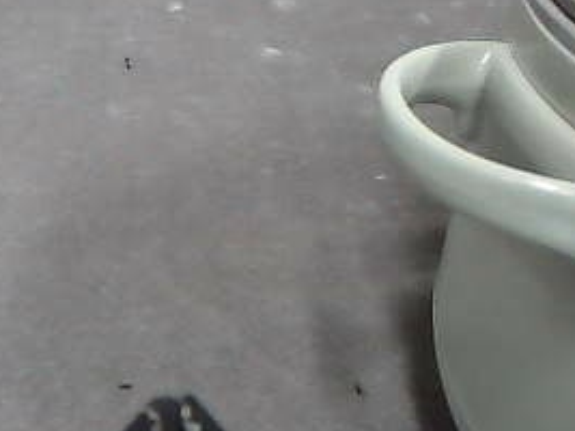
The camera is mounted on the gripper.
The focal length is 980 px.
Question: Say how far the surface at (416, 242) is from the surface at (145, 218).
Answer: 10.5 cm

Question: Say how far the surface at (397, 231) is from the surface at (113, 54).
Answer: 20.5 cm

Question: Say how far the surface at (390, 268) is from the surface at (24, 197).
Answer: 14.9 cm

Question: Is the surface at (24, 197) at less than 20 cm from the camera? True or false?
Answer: false

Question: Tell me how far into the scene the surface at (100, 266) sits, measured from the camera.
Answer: 35.4 cm

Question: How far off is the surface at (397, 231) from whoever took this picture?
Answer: 38.5 cm

